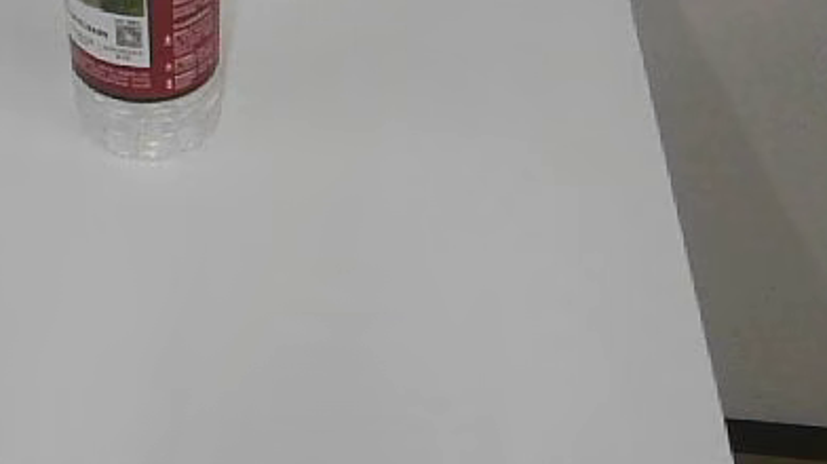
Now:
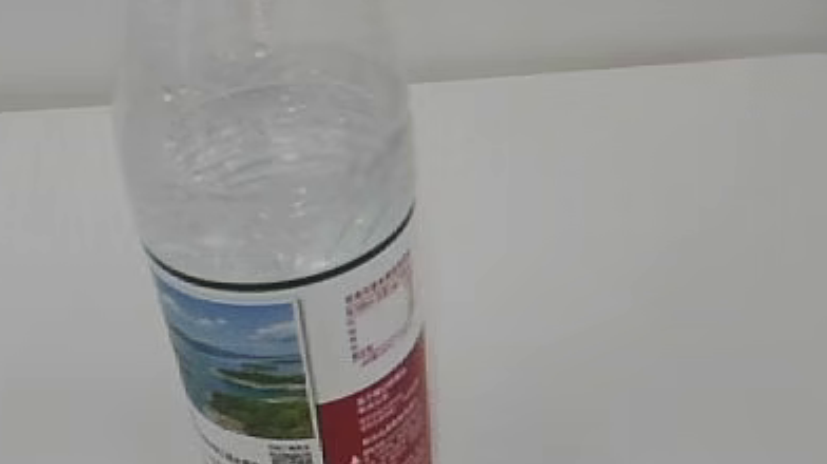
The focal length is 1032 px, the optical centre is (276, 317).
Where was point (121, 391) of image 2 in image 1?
[3, 2]
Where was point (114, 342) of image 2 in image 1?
out of view
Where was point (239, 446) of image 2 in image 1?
[95, 18]
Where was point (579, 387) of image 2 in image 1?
[329, 44]
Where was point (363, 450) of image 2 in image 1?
[174, 32]
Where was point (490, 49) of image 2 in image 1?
out of view
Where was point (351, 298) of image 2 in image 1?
out of view
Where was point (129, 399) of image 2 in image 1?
[10, 9]
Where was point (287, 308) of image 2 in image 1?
out of view
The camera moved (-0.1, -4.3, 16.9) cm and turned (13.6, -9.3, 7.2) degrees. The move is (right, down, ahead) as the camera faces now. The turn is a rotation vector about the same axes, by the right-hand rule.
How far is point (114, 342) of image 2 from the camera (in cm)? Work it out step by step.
Same point in image 1: out of view, so can't triangulate
Estimated depth ≈ 40.2 cm
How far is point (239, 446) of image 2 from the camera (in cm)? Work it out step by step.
Same point in image 1: (95, 18)
Lens distortion: small
Without the rotation = (95, 18) rotated by (-13.6, 9.3, -7.2) degrees = (249, 287)
Parallax in y = 287 − 446 = -159 px
Pixels from centre = 287 − 317 = -30 px
Depth = (focal length × move down − pixels from centre × move ahead) / parallax = (1032 × (-4.3) − (-30) × 16.9) / (-159) = (-4437.6 − (-507)) / (-159) = -3930.6 / (-159) = 24.7 cm
